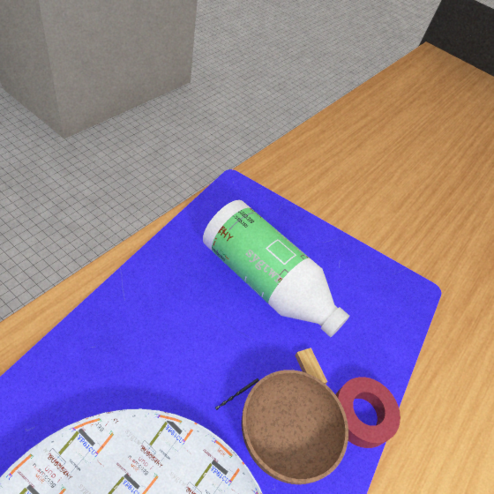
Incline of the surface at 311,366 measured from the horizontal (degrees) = 0
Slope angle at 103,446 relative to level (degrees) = 27
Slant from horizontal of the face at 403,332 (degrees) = 0
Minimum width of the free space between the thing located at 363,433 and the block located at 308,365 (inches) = 0.5
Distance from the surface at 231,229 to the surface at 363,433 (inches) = 9.3
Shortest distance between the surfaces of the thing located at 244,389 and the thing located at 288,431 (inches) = 0.6
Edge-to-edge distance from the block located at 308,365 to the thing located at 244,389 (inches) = 1.9
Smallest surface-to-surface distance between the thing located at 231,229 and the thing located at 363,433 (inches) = 1.8
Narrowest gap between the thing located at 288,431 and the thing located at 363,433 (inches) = 0.2
